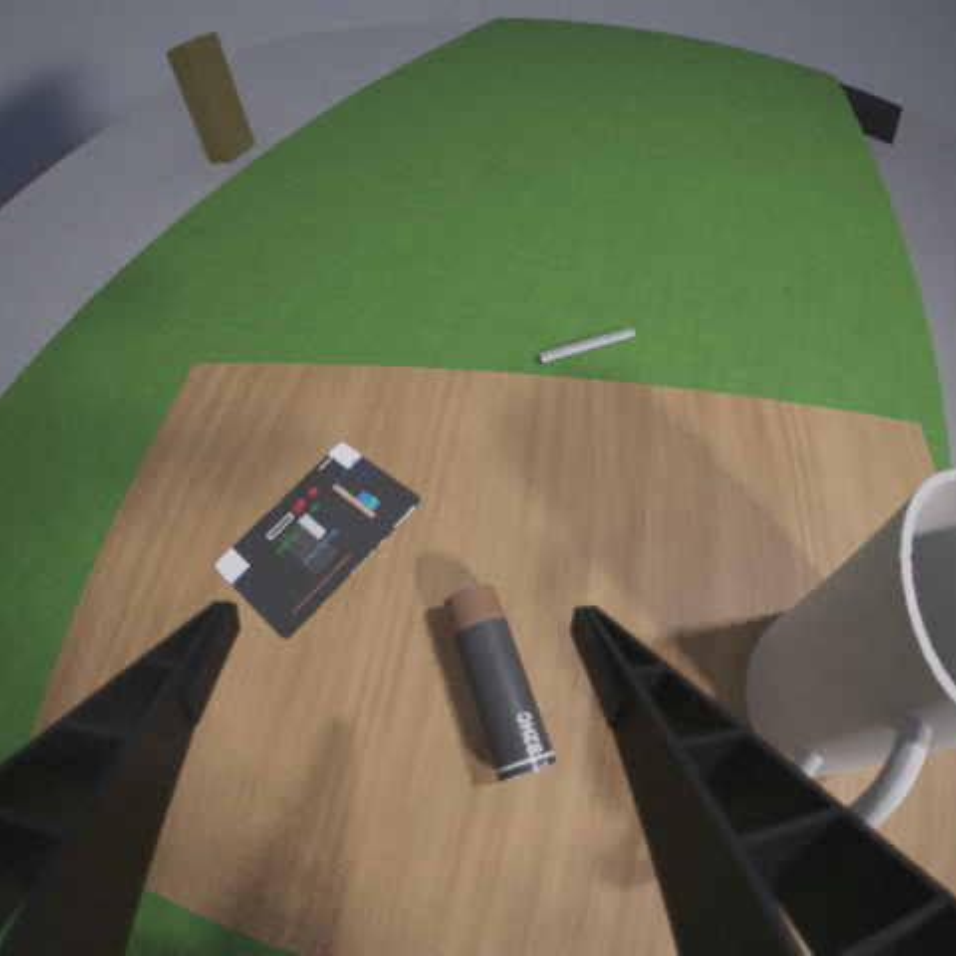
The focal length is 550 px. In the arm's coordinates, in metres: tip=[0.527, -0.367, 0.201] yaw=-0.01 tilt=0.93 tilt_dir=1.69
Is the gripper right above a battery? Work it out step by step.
Battery: at (498, 684)
Where the gripper would land if lowered straight down: (454, 707)
Offset right in the image ≈ 0.017 m
Offset up in the image ≈ 0.004 m
Image right, in the arm's axes = (cos(yaw), sin(yaw)) = (cos(-0.01), sin(-0.01)) = (1.000, -0.010)
Image up, in the arm's axes = (-sin(yaw), cos(yaw)) = (0.010, 1.000)
Move = offset right · image right + offset up · image up = 0.017 · (1.000, -0.010) + 0.004 · (0.010, 1.000) = (0.017, 0.004) m
Target = tip + move = (0.527, -0.367) + (0.017, 0.004) = (0.544, -0.363) m
Distance to move = √(0.017² + 0.004²) = 0.017 m
Lined up (within 0.02 m)? 0.017 < 0.02, so yes
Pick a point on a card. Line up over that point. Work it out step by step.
Card: at (315, 538)
Where the gripper would land if lowered straight down: (454, 707)
Offset right in the image ≈ -0.060 m
Offset up in the image ≈ 0.075 m
Image right, in the arm's axes = (cos(yaw), sin(yaw)) = (cos(-0.01), sin(-0.01)) = (1.000, -0.010)
Image up, in the arm's axes = (-sin(yaw), cos(yaw)) = (0.010, 1.000)
Move = offset right · image right + offset up · image up = -0.060 · (1.000, -0.010) + 0.075 · (0.010, 1.000) = (-0.059, 0.076) m
Target = tip + move = (0.527, -0.367) + (-0.059, 0.076) = (0.468, -0.291) m
Distance to move = √((-0.059)² + 0.076²) = 0.096 m
Lined up before the move (within 0.02 m)? 0.096 ≥ 0.02, so no
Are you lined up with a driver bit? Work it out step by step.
Driver bit: at (586, 345)
Where the gripper would land if lowered straight down: (454, 707)
Offset right in the image ≈ 0.076 m
Offset up in the image ≈ 0.175 m
Image right, in the arm's axes = (cos(yaw), sin(yaw)) = (cos(-0.01), sin(-0.01)) = (1.000, -0.010)
Image up, in the arm's axes = (-sin(yaw), cos(yaw)) = (0.010, 1.000)
Move = offset right · image right + offset up · image up = 0.076 · (1.000, -0.010) + 0.175 · (0.010, 1.000) = (0.078, 0.174) m
Target = tip + move = (0.527, -0.367) + (0.078, 0.174) = (0.605, -0.193) m
Distance to move = √(0.078² + 0.174²) = 0.191 m
Lined up (within 0.02 m)? 0.191 ≥ 0.02, so no
